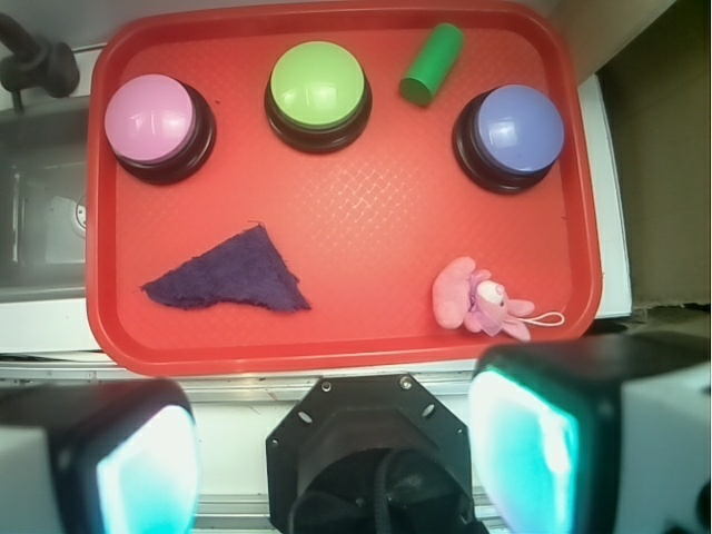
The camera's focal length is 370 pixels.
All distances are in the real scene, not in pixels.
Distance from the spot at pixel column 71, row 89 to the spot at pixel column 221, row 187? Reply in plain English.
The distance of the spot at pixel column 221, row 187 from the spot at pixel column 71, row 89 is about 16.5 cm.
Report the depth value at the spot at pixel column 665, row 83. Reply in plain English.
Seen from the camera, the spot at pixel column 665, row 83 lies at a depth of 25.6 cm.
What depth does the camera see the spot at pixel column 405, row 49 at? Reply in plain English.
The spot at pixel column 405, row 49 has a depth from the camera of 30.7 cm.
The spot at pixel column 87, row 36 is how far from the camera? Reply in plain English.
The spot at pixel column 87, row 36 has a depth from the camera of 29.4 cm.
Determine whether the spot at pixel column 71, row 89 is located at a distance greater than 20 cm from the camera.
yes
What distance separates the spot at pixel column 221, row 187 from the camera? Reply in plain English.
The camera is separated from the spot at pixel column 221, row 187 by 29.6 cm.
The spot at pixel column 87, row 36 to the spot at pixel column 405, row 49, how far? Reply in plain English.
The estimated distance from the spot at pixel column 405, row 49 to the spot at pixel column 87, row 36 is 27.8 cm.
